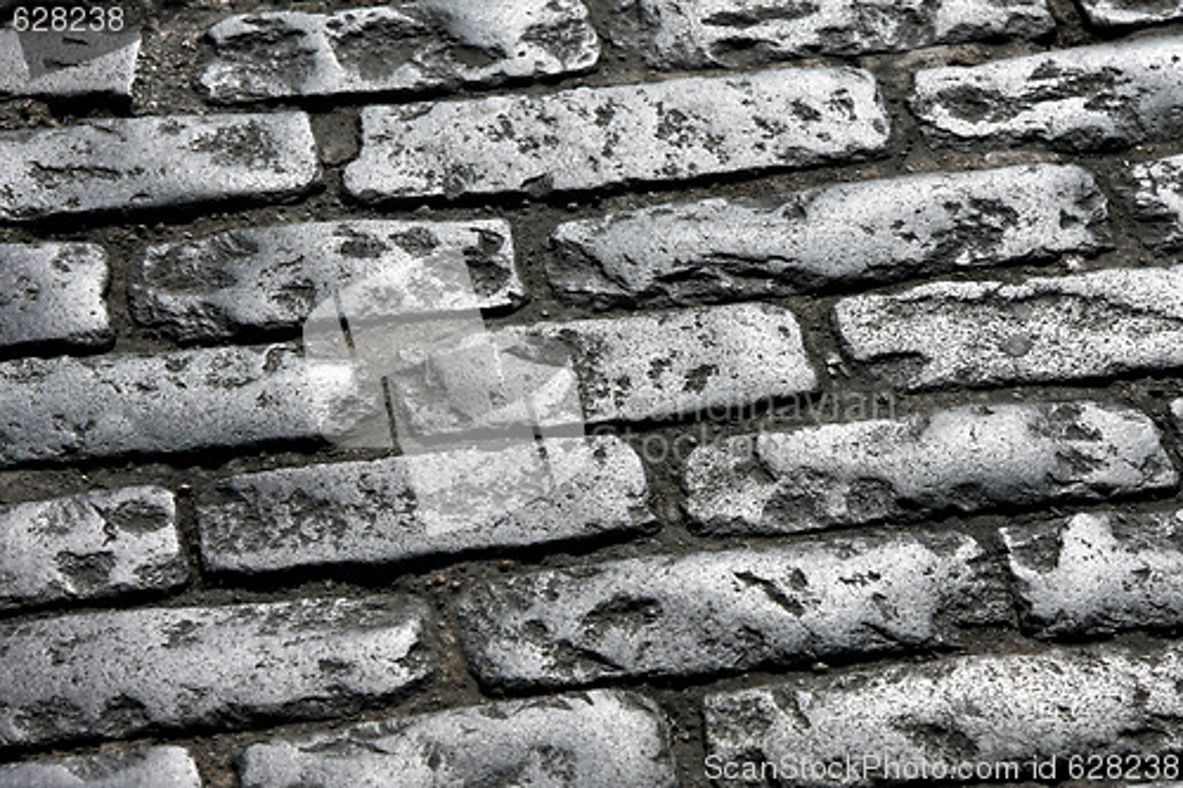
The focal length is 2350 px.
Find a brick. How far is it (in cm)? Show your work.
Location: (729, 611)
Opposite edges: (464, 635), (1004, 583)
Apparent size = √((1004 − 464)² + (635 − 583)²) = 542 px
True size ≈ 24.5 cm
Depth = focal length × true size ÷ apparent size = 2350 × 24.5 ÷ 542 = 106.2 cm
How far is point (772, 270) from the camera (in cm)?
115.2
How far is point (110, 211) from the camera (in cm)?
115.9
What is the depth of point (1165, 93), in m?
1.224
